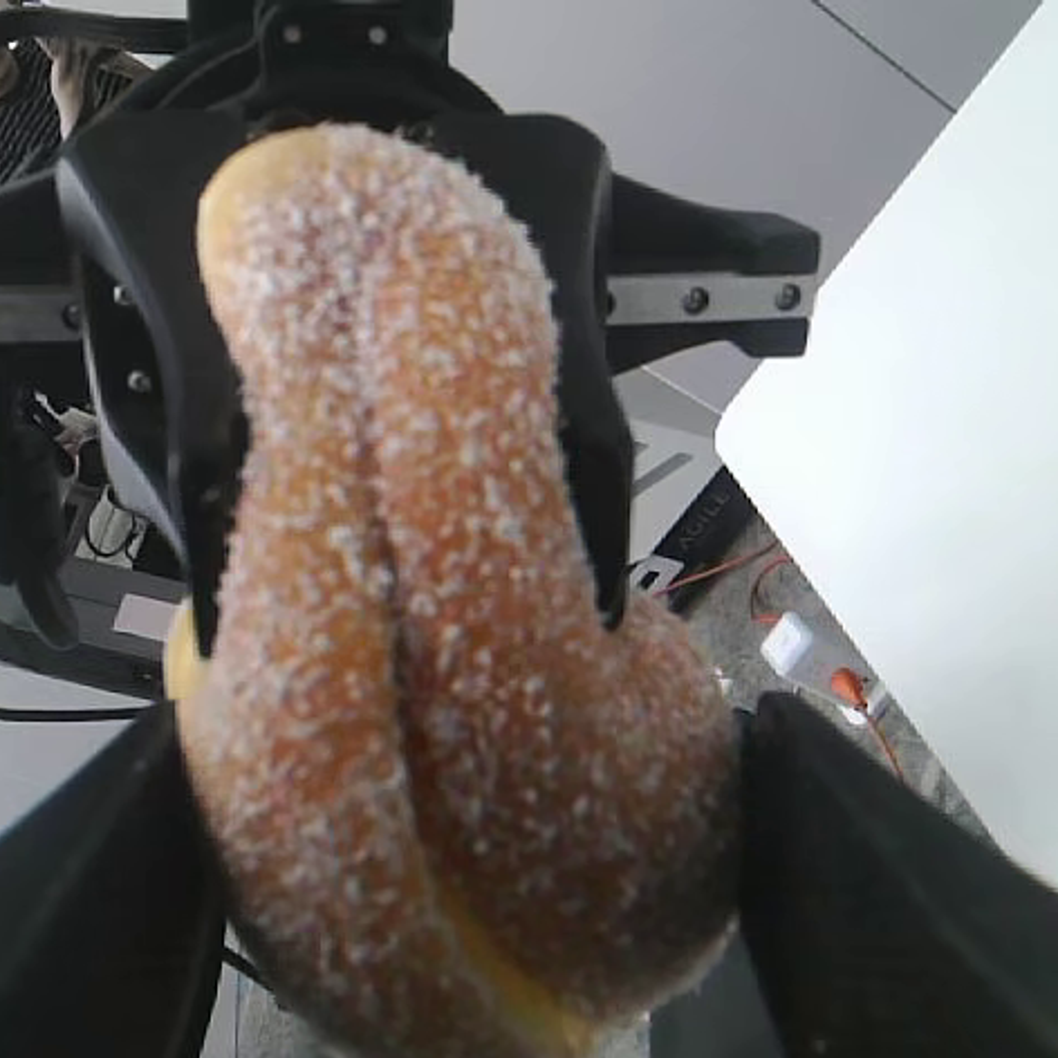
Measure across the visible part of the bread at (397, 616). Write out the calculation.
Real size ≈ 3.6 cm
Edges: (176, 711), (582, 538)
Size in the image = √((582 - 176)² + (711 - 538)²) = 441 px
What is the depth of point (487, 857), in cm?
8.5
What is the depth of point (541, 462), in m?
0.09
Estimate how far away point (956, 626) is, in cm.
52.6
